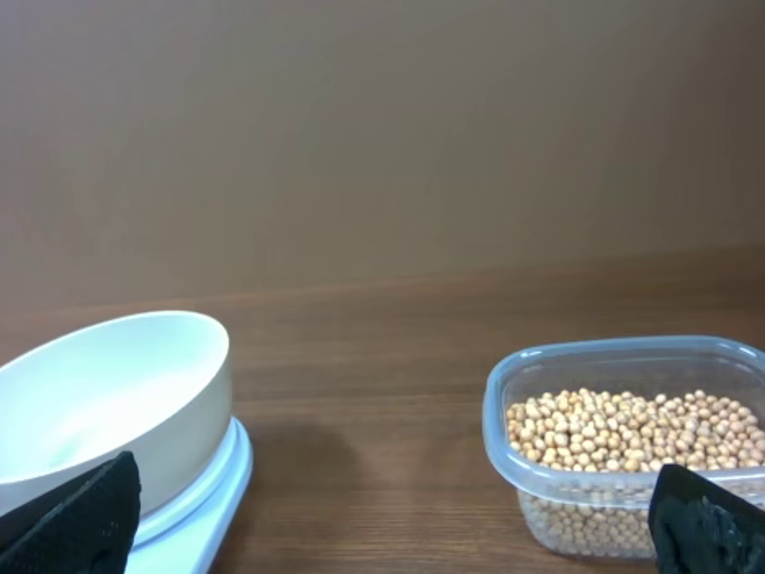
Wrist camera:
> Please report the distance between the fingertips and the bowl at pixel [116, 390]. [cm]
36.1cm
> How far is the scale at pixel [178, 538] laterally from where the fingertips are? [cm]
left: 12.5cm
> How far forward, along the gripper's axis, is the scale at pixel [178, 538] from the tips of the jaws? [cm]
14.2cm
